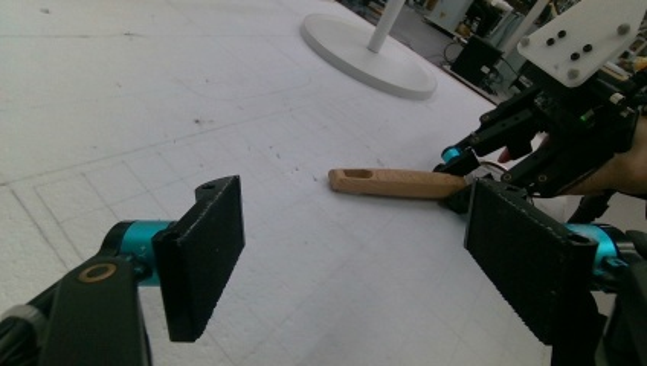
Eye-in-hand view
The physical width of the wooden handle at (380, 182) comes out to 2 cm.
